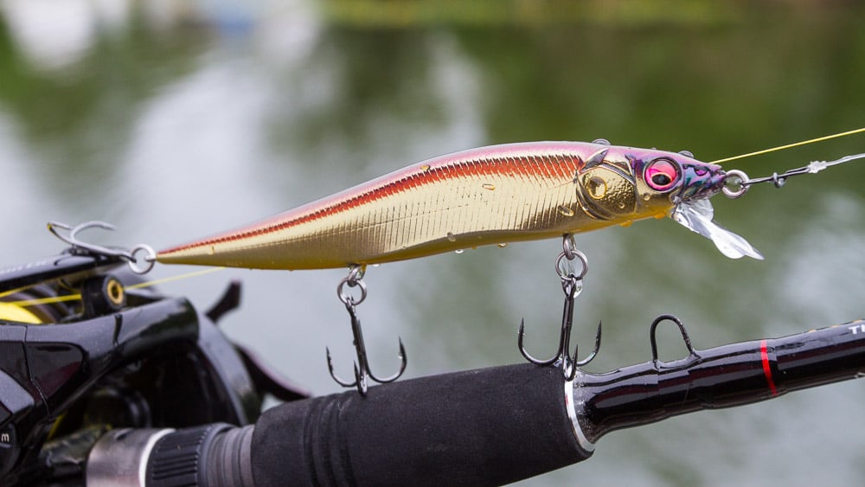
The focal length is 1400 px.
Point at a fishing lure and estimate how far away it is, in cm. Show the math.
Position in the image: (477, 205)
Endpoints: (156, 257), (723, 175)
Size in pixels = √((723 - 156)² + (257 - 175)²) = 573 px
Actual size ≈ 11.5 cm
Depth = focal length × actual size / size in pixels = 1400 × 11.5 / 573 = 28.1 cm
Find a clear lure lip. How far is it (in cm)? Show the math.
Position in the image: (712, 229)
Endpoints: (678, 204), (761, 259)
Size in pixels = √((761 - 678)² + (259 - 204)²) = 100 px
Actual size ≈ 1.9 cm
Depth = focal length × actual size / size in pixels = 1400 × 1.9 / 100 = 26.6 cm
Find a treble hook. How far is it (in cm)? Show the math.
Position in the image: (567, 316)
Endpoints: (565, 378), (572, 236)
Size in pixels = √((572 - 565)² + (378 - 236)²) = 142 px
Actual size ≈ 2.9 cm
Depth = focal length × actual size / size in pixels = 1400 × 2.9 / 142 = 28.6 cm
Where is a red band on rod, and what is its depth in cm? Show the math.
Position in the image: (766, 367)
Endpoints: (761, 340), (773, 394)
Size in pixels = √((773 - 761)² + (394 - 340)²) = 55 px
Actual size ≈ 1.1 cm
Depth = focal length × actual size / size in pixels = 1400 × 1.1 / 55 = 28.0 cm
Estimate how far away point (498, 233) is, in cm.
28.3
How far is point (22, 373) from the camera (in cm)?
30.5
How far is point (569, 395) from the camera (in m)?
0.28
